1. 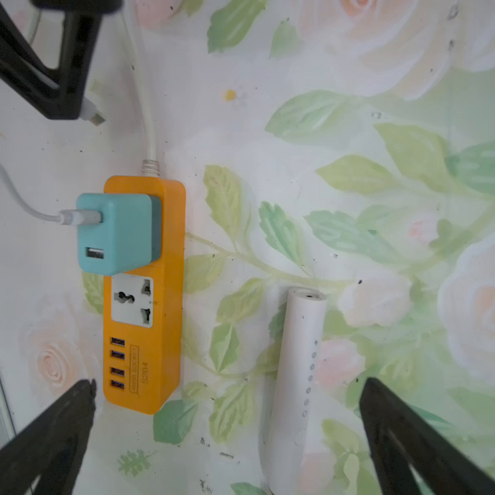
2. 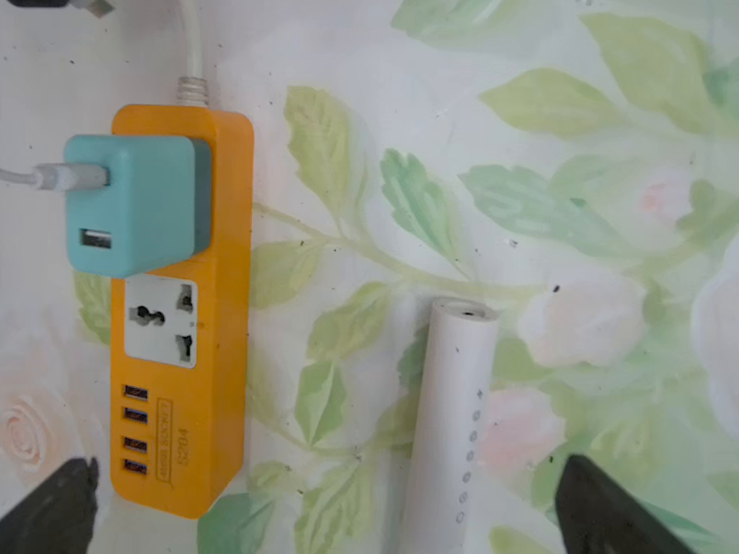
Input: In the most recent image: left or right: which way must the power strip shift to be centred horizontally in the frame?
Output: right
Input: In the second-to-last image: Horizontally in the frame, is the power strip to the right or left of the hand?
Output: left
